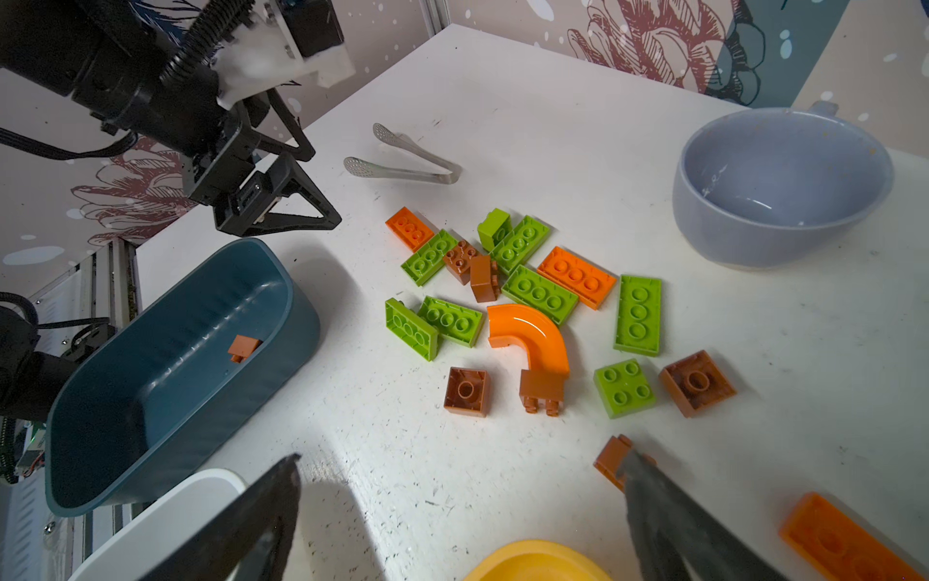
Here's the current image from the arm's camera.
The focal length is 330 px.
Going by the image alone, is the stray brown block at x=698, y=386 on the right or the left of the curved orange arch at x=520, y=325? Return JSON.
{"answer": "right"}
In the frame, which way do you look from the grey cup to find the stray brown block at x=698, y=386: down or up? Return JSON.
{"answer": "down"}
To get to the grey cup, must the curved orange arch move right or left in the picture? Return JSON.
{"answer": "right"}
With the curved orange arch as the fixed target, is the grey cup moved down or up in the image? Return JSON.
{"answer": "down"}
